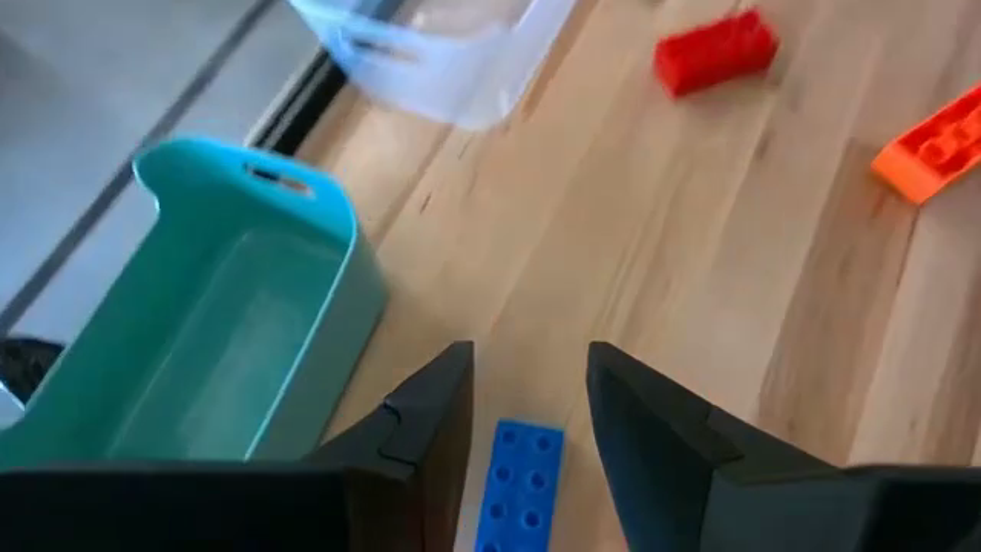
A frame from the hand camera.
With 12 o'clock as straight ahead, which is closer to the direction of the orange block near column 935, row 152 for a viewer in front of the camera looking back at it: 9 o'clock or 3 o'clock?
9 o'clock
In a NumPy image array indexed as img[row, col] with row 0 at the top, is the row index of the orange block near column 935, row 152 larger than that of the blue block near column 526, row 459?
no
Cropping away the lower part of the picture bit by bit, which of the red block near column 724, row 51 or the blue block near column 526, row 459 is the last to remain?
the red block
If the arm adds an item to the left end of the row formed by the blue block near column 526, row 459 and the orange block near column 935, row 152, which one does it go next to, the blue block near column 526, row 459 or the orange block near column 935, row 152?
the blue block
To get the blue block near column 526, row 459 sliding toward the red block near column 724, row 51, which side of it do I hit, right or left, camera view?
left
